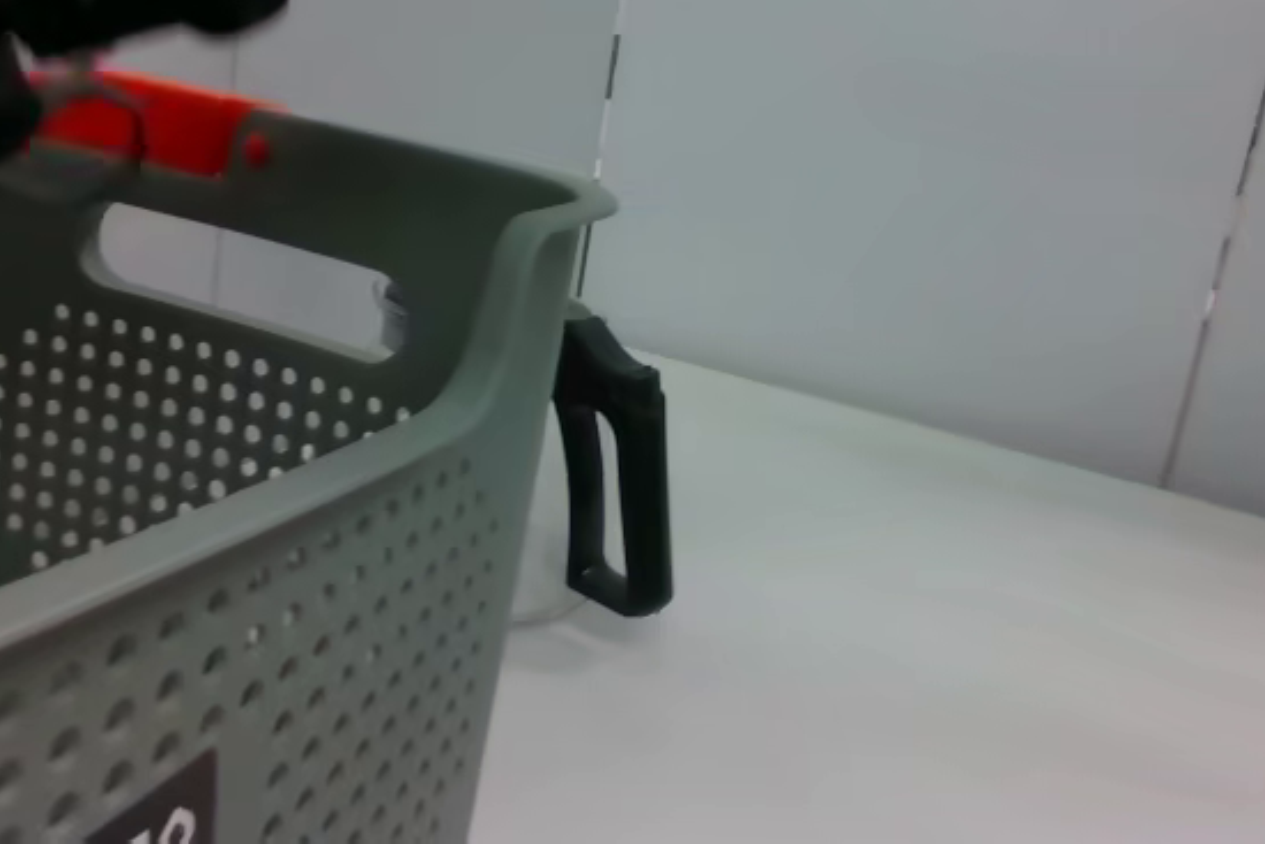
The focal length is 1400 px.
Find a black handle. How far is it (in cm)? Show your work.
Pixel: (601, 382)
Endpoints: (603, 323), (626, 614)
Apparent size = √((626 - 603)² + (614 - 323)²) = 292 px
Physical size ≈ 10.5 cm
Depth = focal length × physical size / apparent size = 1400 × 10.5 / 292 = 50.3 cm
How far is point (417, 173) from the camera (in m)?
0.369
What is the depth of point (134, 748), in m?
0.206
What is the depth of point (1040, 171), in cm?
83.6
